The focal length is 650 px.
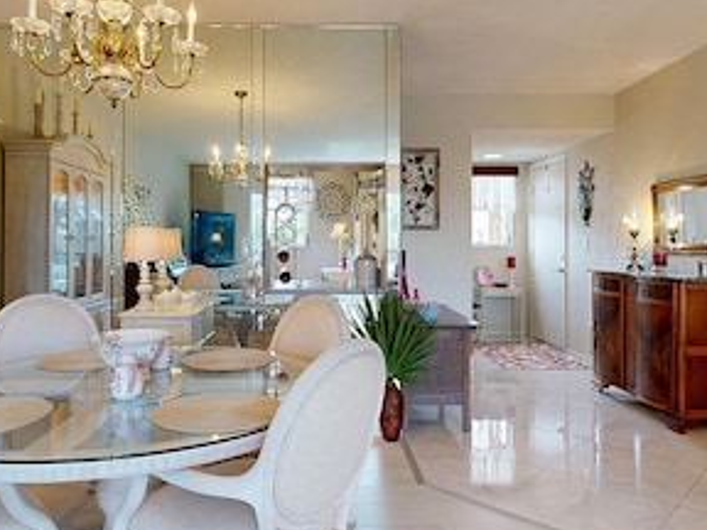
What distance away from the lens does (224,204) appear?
425cm

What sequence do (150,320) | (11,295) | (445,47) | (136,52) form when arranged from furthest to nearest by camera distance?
(445,47) → (11,295) → (150,320) → (136,52)

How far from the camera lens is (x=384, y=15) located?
3.99 meters

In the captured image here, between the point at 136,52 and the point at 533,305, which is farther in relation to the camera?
the point at 533,305

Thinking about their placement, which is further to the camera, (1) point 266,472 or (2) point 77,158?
(2) point 77,158

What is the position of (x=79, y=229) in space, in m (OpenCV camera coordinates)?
(-1.71, -0.22, 3.97)

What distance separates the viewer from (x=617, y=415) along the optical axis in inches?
177

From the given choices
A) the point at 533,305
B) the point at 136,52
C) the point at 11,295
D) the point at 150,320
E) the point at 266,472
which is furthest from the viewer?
the point at 533,305

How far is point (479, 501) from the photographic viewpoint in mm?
2879

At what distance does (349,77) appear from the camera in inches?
165

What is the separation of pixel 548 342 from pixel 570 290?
94cm

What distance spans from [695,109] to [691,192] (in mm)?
601

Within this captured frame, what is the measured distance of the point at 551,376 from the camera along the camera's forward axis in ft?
19.4

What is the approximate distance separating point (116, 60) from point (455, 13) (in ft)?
7.89

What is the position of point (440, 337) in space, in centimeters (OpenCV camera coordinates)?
(54, 47, 413)

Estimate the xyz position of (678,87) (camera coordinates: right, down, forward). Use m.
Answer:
(2.42, -1.32, 5.11)

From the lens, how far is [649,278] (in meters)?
4.44

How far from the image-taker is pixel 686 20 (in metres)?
4.23

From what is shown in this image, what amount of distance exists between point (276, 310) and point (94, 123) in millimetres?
1702

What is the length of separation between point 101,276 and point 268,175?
4.20ft

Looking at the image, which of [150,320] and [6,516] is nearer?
[6,516]

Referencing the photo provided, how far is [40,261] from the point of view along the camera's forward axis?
3.85m

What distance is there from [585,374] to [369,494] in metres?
3.71
